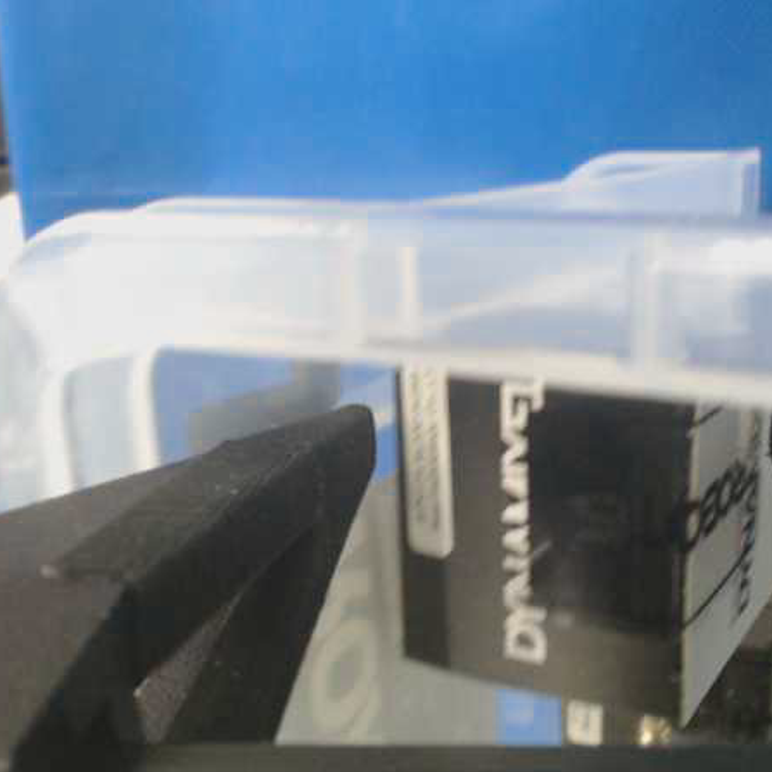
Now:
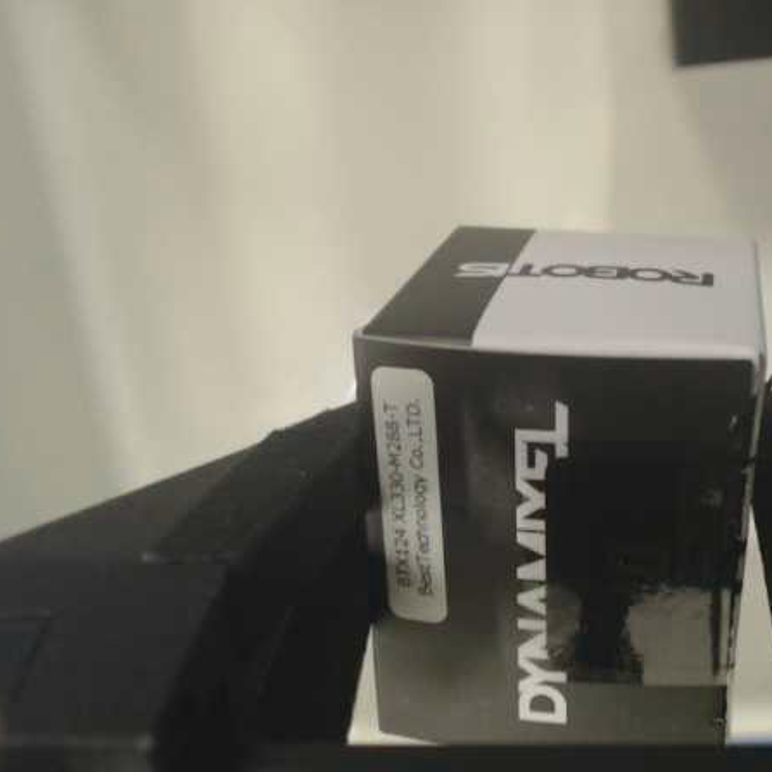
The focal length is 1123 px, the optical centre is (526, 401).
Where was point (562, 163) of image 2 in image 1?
out of view
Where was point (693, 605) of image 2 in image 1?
moved
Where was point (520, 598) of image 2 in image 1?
moved
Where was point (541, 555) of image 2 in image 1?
moved
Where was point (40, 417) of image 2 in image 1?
out of view
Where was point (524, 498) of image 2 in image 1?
moved
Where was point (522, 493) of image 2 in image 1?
moved
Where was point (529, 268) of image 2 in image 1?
out of view
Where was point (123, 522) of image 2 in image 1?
on the gripper
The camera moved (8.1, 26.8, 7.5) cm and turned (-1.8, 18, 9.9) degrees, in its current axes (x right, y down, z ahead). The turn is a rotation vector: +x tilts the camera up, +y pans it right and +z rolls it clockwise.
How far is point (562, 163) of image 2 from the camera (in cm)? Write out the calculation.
Match in image 1: out of view, so can't triangulate
Estimated depth ≈ 25.3 cm
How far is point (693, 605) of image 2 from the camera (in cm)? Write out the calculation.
Match in image 1: it moved, so can't triangulate
Estimated depth ≈ 13.2 cm
